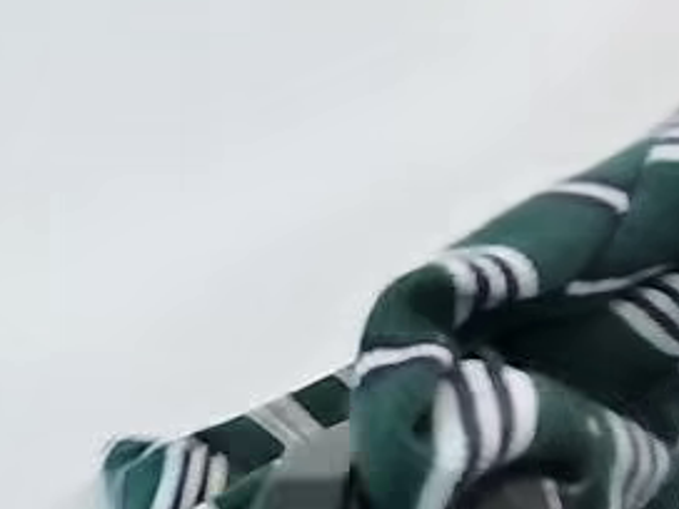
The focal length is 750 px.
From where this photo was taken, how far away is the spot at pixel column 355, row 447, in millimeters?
73 millimeters

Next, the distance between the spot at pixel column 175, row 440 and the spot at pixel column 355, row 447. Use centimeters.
10.7 centimeters

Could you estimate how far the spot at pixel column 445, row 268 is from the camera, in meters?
0.092 meters

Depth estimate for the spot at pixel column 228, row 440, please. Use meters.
0.168 meters

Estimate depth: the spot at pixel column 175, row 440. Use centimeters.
17.0 centimeters

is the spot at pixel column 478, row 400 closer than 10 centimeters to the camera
yep

